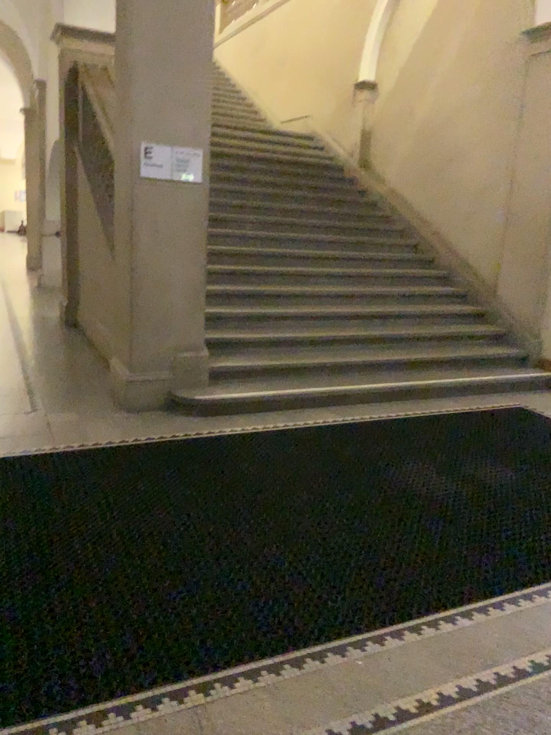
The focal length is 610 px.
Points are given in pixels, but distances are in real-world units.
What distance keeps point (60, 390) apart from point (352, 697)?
3521mm

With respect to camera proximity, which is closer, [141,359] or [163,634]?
[163,634]

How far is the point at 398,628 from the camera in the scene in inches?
85.9

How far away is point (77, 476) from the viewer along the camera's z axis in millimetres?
3268

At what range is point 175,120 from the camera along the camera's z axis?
4.02 m

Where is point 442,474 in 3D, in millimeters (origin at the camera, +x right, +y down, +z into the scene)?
(991, 676, 3594)

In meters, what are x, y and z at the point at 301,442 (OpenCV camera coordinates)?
(0.18, 0.54, 4.00)

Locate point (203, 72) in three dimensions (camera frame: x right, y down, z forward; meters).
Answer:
(-0.47, -1.92, 4.06)

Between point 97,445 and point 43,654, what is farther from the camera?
point 97,445

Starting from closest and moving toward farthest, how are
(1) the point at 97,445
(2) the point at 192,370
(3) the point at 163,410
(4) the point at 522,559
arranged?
(4) the point at 522,559 → (1) the point at 97,445 → (3) the point at 163,410 → (2) the point at 192,370

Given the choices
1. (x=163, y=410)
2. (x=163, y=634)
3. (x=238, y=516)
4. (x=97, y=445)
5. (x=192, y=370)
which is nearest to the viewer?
(x=163, y=634)

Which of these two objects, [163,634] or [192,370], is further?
[192,370]

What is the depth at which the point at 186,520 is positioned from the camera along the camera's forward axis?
289cm

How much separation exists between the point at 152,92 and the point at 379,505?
2947 mm

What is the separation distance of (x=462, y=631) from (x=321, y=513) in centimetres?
96

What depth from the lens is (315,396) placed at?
15.9 feet

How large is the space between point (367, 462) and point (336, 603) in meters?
1.48

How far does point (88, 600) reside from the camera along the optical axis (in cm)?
223

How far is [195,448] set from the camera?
3.81 m

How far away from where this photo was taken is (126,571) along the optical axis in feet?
7.95

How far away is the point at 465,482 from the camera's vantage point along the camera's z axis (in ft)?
11.4

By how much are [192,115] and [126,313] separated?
4.70ft

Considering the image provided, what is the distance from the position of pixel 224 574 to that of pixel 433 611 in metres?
0.82
